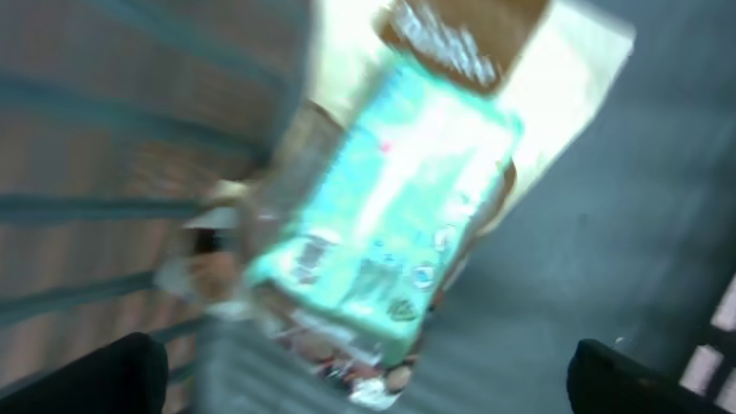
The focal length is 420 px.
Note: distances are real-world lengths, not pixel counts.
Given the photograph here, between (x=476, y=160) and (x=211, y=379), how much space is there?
8.13 inches

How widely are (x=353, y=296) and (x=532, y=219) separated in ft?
0.335

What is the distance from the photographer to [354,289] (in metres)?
0.185

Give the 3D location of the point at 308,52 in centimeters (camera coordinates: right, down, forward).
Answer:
(-3.2, -8.1, 22.2)

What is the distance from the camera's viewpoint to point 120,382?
81 mm

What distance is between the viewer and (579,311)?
215mm

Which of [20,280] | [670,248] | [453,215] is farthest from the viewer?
[670,248]

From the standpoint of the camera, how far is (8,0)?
106 mm

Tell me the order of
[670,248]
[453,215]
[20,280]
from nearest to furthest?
[20,280] → [453,215] → [670,248]

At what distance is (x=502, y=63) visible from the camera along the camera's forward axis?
205 mm

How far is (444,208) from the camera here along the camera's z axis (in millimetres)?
181

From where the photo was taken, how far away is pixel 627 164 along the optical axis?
207 mm

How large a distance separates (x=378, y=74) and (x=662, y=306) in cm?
17.5

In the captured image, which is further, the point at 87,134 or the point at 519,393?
the point at 519,393

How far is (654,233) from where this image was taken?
0.205m

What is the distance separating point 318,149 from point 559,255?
5.23 inches

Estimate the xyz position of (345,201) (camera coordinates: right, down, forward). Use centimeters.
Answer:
(-1.0, -0.3, 18.2)

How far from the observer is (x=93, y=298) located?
0.170 meters

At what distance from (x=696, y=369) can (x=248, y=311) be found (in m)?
0.208

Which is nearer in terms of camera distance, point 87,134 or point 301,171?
point 87,134

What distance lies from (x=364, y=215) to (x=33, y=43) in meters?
0.123

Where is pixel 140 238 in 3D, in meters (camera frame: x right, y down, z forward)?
(-0.098, 0.014, 0.180)

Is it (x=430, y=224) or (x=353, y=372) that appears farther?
(x=353, y=372)
